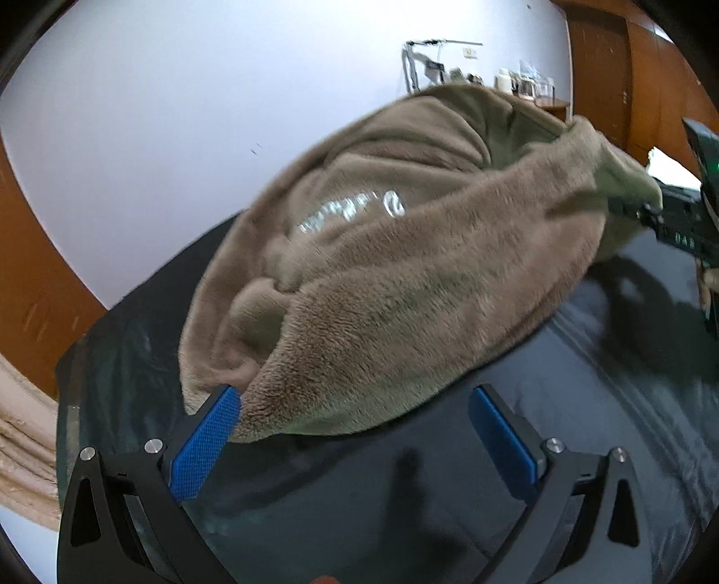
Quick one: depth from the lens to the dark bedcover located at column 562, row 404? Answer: 112 millimetres
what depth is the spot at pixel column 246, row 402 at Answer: 106 millimetres
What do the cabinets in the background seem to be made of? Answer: Brown wood
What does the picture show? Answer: A fluffy brown cloth lies partly bunched on a dark surface, with one gripper's blue-padded fingers in front and another black gripper holding the cloth at the right.
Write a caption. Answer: A gripper lifts one end of a soft brown cloth from a dark padded surface.
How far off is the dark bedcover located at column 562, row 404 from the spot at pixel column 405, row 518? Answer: 101 millimetres
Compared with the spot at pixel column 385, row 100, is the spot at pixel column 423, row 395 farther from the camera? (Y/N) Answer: N
